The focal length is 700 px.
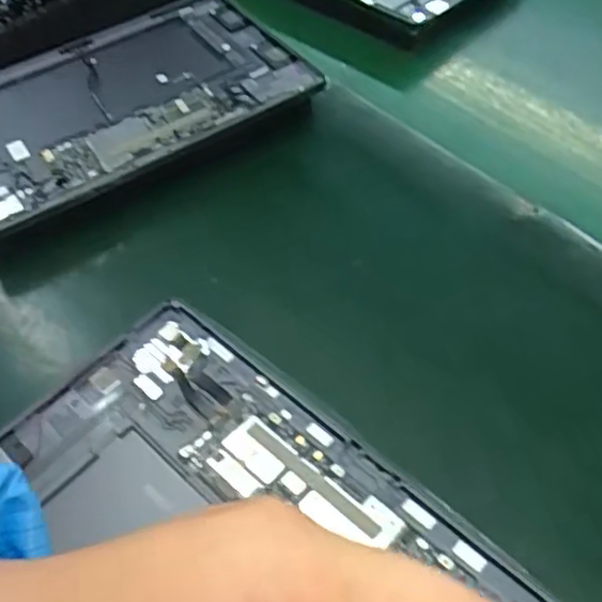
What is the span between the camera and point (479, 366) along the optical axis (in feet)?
1.278

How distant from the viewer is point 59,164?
43.9 cm

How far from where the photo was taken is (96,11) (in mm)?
547

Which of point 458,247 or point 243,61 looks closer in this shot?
point 458,247

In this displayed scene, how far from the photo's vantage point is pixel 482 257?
0.425 metres

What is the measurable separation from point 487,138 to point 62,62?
323mm

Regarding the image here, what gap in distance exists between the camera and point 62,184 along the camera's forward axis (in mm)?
431

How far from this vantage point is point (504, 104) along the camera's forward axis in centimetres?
52.2

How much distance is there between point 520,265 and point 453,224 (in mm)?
49

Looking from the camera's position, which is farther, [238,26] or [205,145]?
[238,26]

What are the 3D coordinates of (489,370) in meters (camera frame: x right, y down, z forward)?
(0.103, 0.038, 0.387)

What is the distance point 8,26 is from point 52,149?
0.152 m

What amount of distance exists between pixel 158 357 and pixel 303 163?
0.190 meters

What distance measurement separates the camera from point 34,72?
50.7 cm

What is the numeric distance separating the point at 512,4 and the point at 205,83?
31.7 centimetres

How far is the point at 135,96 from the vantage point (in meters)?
0.482

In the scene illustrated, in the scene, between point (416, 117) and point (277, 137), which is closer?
point (277, 137)

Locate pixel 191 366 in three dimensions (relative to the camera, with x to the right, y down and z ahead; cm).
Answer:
(-5.5, 3.3, 35.1)

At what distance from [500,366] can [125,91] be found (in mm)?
315

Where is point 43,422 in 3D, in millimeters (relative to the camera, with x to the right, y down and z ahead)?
(-125, 59, 334)

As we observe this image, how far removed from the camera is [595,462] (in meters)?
0.347
